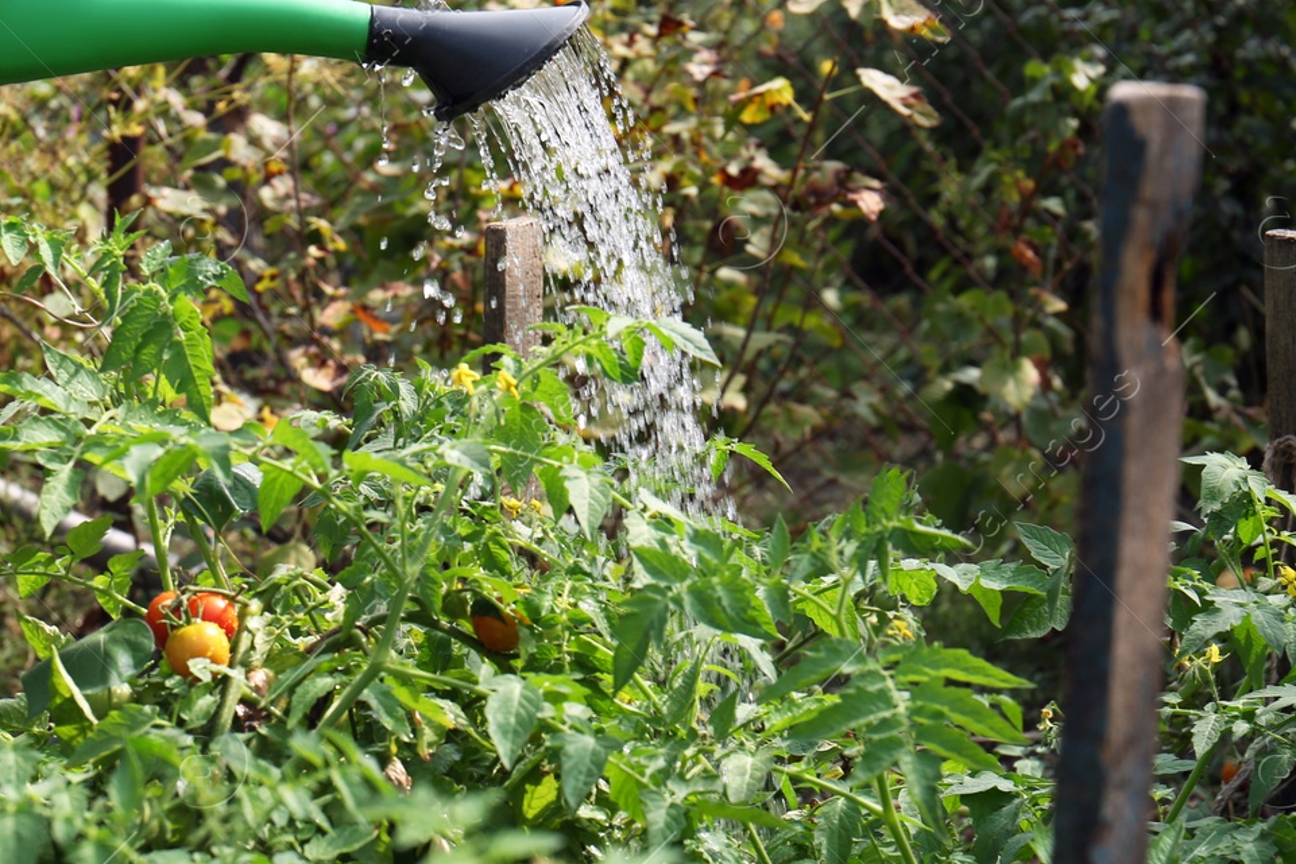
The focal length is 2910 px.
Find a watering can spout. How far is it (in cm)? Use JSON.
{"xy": [180, 23], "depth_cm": 180.6}
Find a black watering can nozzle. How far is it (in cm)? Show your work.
Pixel: (471, 49)
Endpoints: (367, 58), (583, 26)
Size in the image = √((583 - 367)² + (58 - 26)²) = 218 px
True size ≈ 13.6 cm
Depth = focal length · true size / size in the image = 2910 · 13.6 / 218 = 181.5 cm
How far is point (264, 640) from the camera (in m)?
1.682
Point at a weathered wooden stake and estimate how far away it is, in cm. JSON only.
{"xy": [1120, 566], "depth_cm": 127.4}
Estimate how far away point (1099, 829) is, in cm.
129.3
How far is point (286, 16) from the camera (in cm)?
180.8
